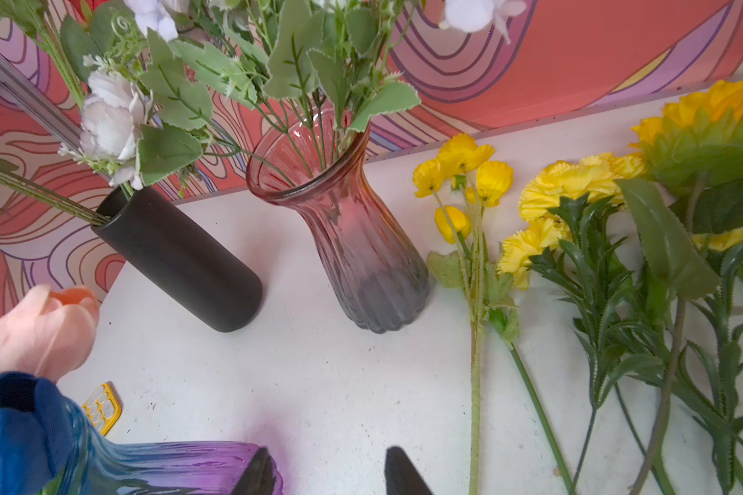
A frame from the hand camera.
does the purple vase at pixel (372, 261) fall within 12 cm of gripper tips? no
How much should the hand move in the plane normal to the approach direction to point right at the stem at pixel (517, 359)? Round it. right: 17 cm and down: 10 cm
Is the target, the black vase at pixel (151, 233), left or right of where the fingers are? left
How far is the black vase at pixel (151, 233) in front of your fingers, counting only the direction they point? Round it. 27 cm
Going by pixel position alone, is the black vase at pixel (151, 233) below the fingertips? no
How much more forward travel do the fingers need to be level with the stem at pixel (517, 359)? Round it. 17 cm
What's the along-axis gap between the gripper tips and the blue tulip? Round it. 1 cm
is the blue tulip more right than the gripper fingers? no
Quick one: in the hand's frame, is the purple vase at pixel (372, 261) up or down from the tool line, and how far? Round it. down: 3 cm
